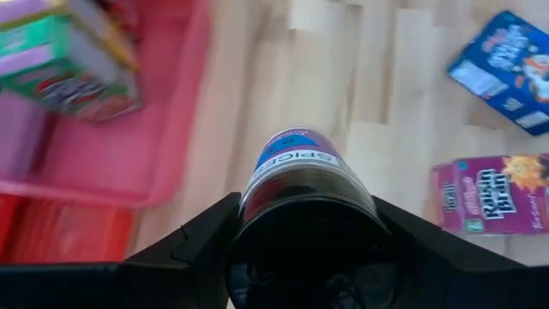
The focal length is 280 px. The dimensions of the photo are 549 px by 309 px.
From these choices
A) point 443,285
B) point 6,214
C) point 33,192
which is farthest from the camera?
point 6,214

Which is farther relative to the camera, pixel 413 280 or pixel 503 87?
pixel 503 87

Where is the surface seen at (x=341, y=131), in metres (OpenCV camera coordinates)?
(0.075, -0.029, 0.323)

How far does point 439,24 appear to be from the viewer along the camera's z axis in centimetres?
34.0

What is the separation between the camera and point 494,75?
285mm

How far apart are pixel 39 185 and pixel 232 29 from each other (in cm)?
27.9

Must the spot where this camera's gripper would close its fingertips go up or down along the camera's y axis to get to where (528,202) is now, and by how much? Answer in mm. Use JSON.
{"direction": "down", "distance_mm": 23}

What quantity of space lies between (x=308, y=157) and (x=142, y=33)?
36.4 centimetres

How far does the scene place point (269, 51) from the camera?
348 mm

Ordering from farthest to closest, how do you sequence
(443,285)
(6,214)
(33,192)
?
(6,214), (33,192), (443,285)

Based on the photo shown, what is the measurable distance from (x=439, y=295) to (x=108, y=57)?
1.110ft

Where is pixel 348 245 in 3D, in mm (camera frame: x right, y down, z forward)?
(18, 22, 69)

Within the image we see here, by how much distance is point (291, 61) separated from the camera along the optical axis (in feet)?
1.126

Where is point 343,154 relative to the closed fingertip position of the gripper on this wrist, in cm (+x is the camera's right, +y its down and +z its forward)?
(6.6, -2.3, 20.9)

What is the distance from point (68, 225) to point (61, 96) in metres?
0.149

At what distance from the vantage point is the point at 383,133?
32.0cm

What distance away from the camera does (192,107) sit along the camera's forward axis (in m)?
0.339

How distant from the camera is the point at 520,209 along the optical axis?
256 mm

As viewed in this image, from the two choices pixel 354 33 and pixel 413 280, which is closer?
pixel 413 280

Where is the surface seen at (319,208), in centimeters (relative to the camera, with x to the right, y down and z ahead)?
(1.0, 1.2, 6.8)

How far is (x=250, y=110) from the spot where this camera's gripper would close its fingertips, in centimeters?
24.1

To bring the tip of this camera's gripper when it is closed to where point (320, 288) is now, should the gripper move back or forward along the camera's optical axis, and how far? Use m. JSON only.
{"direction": "back", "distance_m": 0.040}

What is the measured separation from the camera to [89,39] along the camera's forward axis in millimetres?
264

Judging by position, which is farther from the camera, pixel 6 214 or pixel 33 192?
pixel 6 214

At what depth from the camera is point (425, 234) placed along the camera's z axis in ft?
0.235

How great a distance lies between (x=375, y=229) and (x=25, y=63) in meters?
0.288

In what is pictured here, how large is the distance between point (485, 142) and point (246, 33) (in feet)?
1.020
